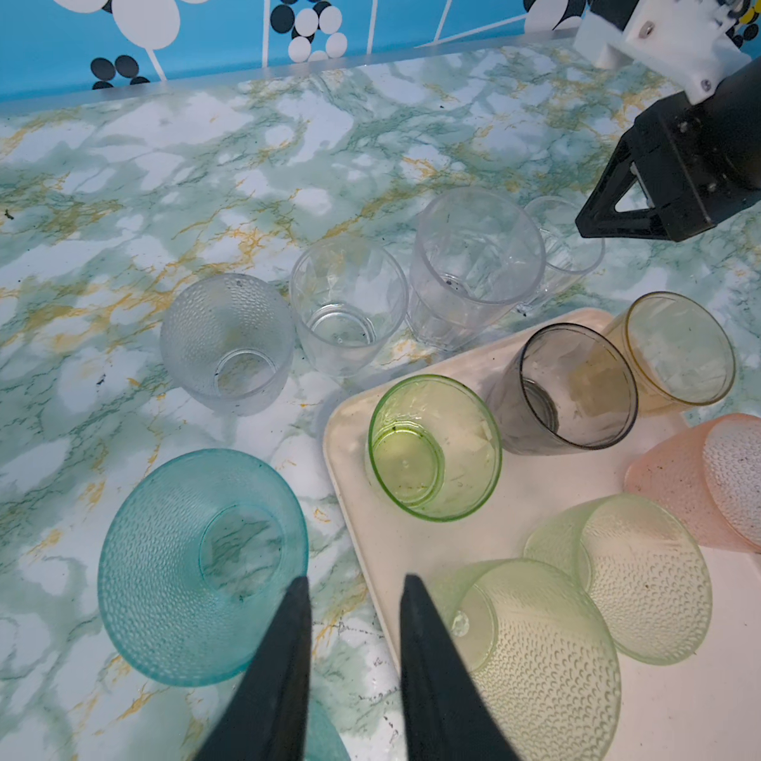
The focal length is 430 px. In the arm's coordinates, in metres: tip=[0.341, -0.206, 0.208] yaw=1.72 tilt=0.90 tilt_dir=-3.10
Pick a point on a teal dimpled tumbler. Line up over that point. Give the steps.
Teal dimpled tumbler: pixel (202, 559)
Where the gripper would land: (311, 574)
Offset right in the image: about -0.068 m
Offset up in the image: about 0.009 m
Image right, in the arm's axes = (cos(yaw), sin(yaw)) = (cos(1.72), sin(1.72)) = (-0.149, 0.989)
Image up, in the arm's axes = (-sin(yaw), cos(yaw)) = (-0.989, -0.149)
Move = offset right * image right + offset up * image up = -0.068 * (-0.149, 0.989) + 0.009 * (-0.989, -0.149) = (0.001, -0.069) m
Target = tip + move = (0.341, -0.206) + (0.001, -0.069) = (0.342, -0.275) m
Distance to move = sqrt(0.001^2 + (-0.069)^2) = 0.069 m
Already lined up (within 0.02 m)? 0.069 >= 0.02, so no
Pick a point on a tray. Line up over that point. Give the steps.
Tray: pixel (760, 699)
Where the gripper would land: (311, 574)
Offset right in the image: about 0.287 m
Offset up in the image: about -0.073 m
Image right, in the arm's axes = (cos(yaw), sin(yaw)) = (cos(1.72), sin(1.72)) = (-0.149, 0.989)
Image up, in the arm's axes = (-sin(yaw), cos(yaw)) = (-0.989, -0.149)
Move = offset right * image right + offset up * image up = 0.287 * (-0.149, 0.989) + (-0.073) * (-0.989, -0.149) = (0.029, 0.295) m
Target = tip + move = (0.341, -0.206) + (0.029, 0.295) = (0.370, 0.089) m
Distance to move = sqrt(0.029^2 + 0.295^2) = 0.296 m
Already lined up (within 0.02 m)? 0.296 >= 0.02, so no
